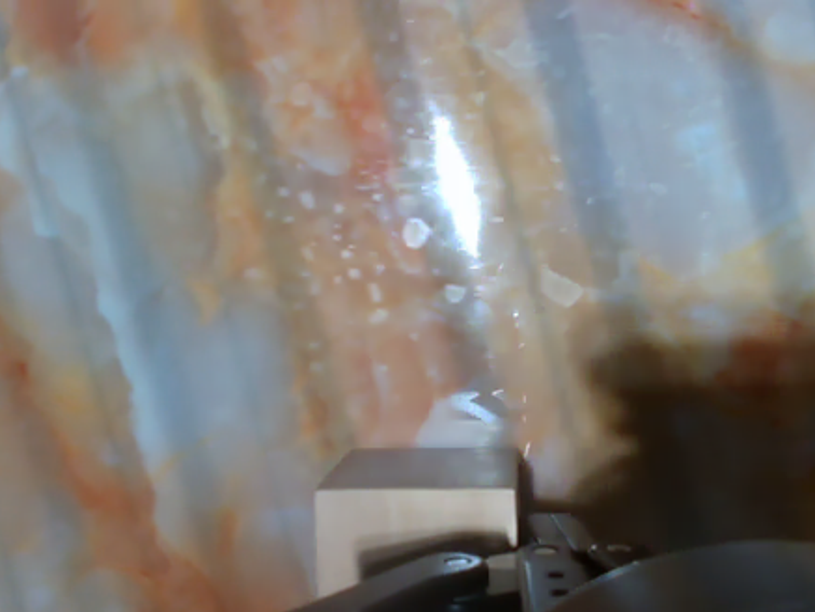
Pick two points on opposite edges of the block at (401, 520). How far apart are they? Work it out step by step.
Real size: about 4.6 cm
Opposite edges: (316, 524), (518, 515)
Size in pixels = sqrt((518 - 316)^2 + (524 - 515)^2) = 202 px
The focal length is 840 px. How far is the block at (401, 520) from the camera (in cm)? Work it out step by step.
Distance from the camera = focal length * real size / size in pixels = 840 * 4.6 / 202 = 19.1 cm
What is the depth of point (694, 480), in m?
0.238
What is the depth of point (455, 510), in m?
0.189
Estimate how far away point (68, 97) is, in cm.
25.3
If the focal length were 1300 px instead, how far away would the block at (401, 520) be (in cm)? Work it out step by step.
Distance from the camera = focal length * real size / size in pixels = 1300 * 4.6 / 202 = 29.6 cm
